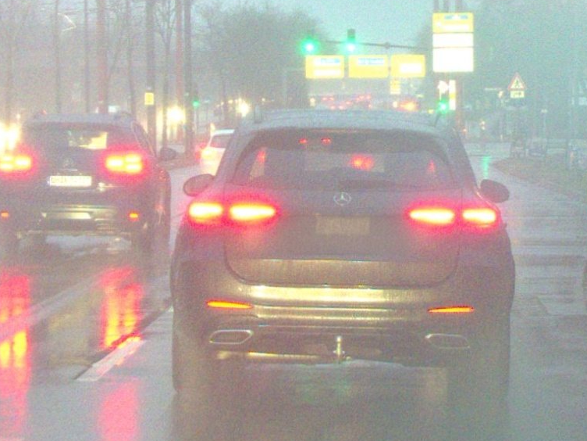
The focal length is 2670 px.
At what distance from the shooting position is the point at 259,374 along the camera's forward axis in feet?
44.9

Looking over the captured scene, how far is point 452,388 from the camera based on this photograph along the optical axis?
44.7 feet

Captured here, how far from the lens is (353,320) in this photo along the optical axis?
13.7 metres

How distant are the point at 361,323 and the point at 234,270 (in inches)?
27.7

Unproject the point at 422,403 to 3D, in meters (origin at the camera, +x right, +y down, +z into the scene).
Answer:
(0.66, 0.93, 13.63)

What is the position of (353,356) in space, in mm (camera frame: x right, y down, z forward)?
(303, 690, 13630)

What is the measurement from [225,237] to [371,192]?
780 mm

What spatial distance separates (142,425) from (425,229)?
175cm

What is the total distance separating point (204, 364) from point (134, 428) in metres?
0.48

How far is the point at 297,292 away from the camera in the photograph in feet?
45.1

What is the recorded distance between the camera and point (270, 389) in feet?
44.7

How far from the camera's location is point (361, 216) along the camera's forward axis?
13.7 meters

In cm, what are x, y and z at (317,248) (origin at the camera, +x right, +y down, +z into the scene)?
(12, 14, 1371)

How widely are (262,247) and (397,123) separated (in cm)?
93

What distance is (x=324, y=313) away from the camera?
44.9 feet

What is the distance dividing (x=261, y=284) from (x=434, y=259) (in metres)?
0.89

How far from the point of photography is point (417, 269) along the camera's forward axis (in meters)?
13.7

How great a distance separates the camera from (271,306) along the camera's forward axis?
13679 mm
